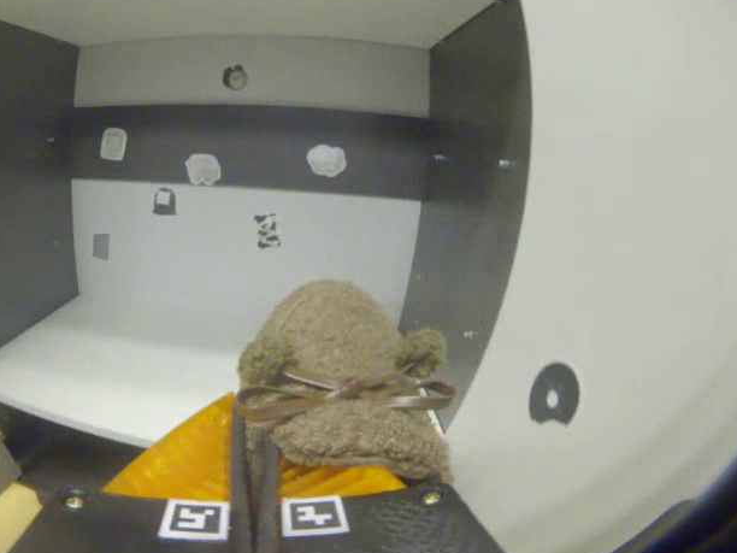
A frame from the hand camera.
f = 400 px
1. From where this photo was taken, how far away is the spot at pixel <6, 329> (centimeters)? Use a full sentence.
Along the camera's viewing axis, the spot at pixel <6, 329> is 29.8 centimeters out.
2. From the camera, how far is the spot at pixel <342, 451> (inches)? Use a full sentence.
The distance from the camera to the spot at pixel <342, 451> is 4.1 inches.
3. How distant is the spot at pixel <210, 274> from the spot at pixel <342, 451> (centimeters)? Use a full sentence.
The direct distance between the spot at pixel <342, 451> and the spot at pixel <210, 274> works out to 46.3 centimeters.
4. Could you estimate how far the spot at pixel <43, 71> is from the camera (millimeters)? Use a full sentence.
In camera coordinates, the spot at pixel <43, 71> has a depth of 277 millimeters.
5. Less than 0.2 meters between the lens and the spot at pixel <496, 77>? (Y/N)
N
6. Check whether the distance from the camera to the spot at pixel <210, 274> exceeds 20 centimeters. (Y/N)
Y
